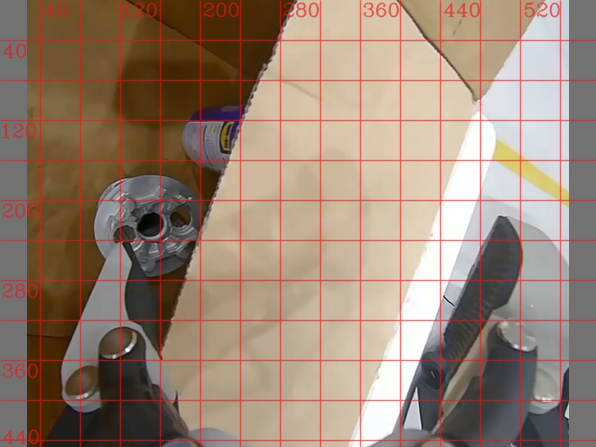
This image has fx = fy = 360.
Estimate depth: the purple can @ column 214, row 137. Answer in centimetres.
21.7 centimeters
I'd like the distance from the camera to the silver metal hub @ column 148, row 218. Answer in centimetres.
25.1 centimeters
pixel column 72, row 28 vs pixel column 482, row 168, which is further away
pixel column 482, row 168
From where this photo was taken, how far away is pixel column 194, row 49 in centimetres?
25.3 centimeters
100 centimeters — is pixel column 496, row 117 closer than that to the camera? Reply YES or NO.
NO
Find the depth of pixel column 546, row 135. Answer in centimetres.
189.3 centimeters
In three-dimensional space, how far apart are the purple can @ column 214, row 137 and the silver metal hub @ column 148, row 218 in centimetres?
7.8 centimeters
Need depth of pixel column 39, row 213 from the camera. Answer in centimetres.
23.0 centimeters
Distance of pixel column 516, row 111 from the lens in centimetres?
165.7 centimeters
